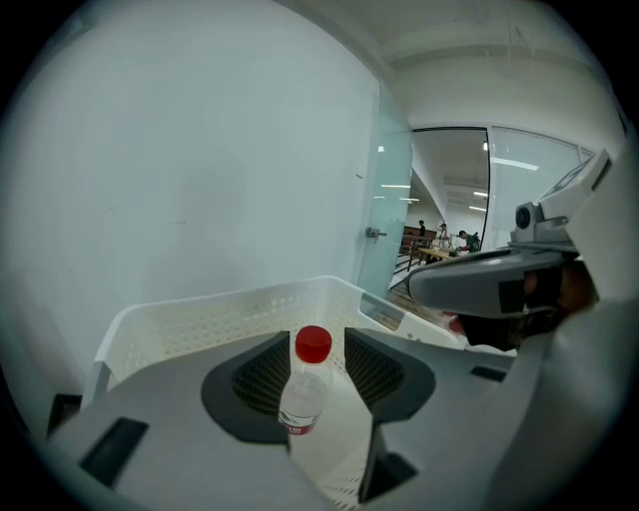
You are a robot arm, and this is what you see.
Q: Tell me the distance between the camera and point (232, 300).
A) 111 mm
B) 195 mm
A: B
Q: Quick one: depth of point (203, 296)?
A) 78 mm
B) 807 mm
C) 370 mm
D) 170 mm
A: D
Q: Please tell me whether point (225, 260) or point (294, 187) is farther from the camera.
A) point (294, 187)
B) point (225, 260)
A: A
Q: Say the depth of point (411, 130).
A) 1324 mm
B) 3193 mm
C) 2056 mm
D) 4959 mm
A: A
Q: what is distance of point (241, 272) to the camera
A) 656 mm
B) 1319 mm
A: A
